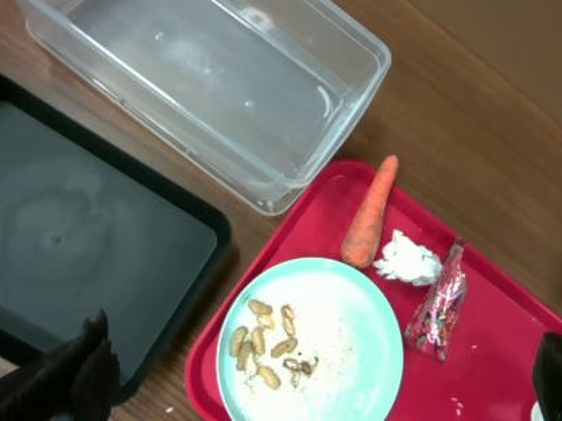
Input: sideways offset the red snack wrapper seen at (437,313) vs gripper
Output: 4.8 inches to the right
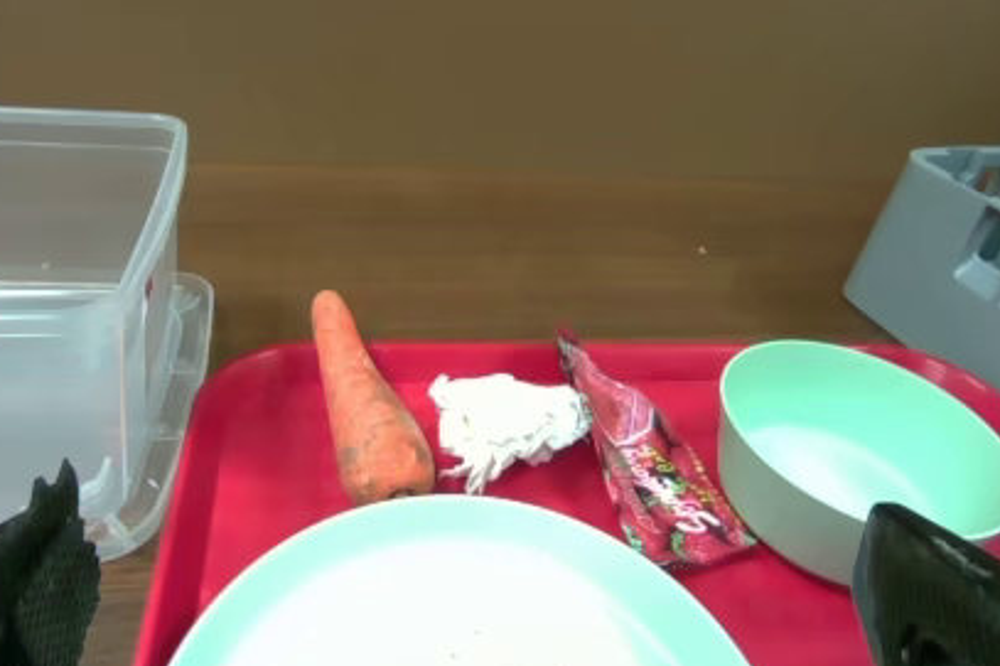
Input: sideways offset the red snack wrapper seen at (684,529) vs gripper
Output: 3.3 inches to the right
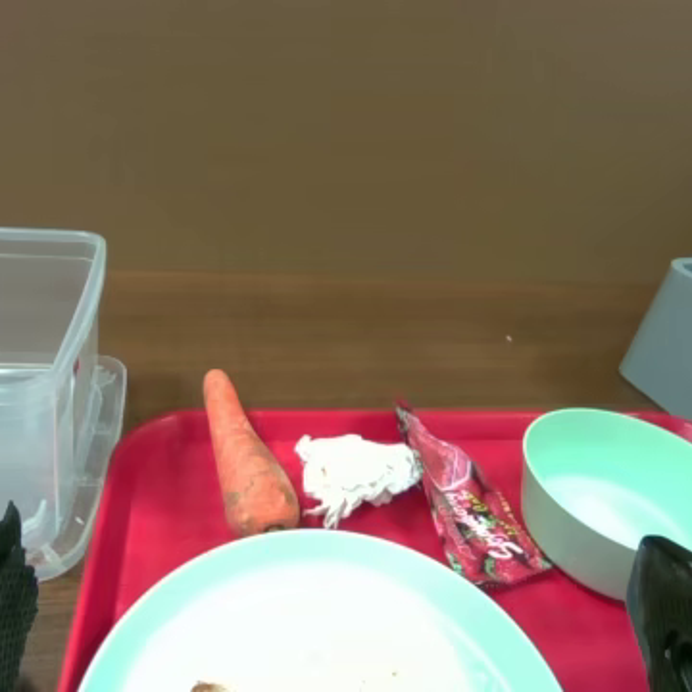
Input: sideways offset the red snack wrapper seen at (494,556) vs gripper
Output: 3.3 inches to the right
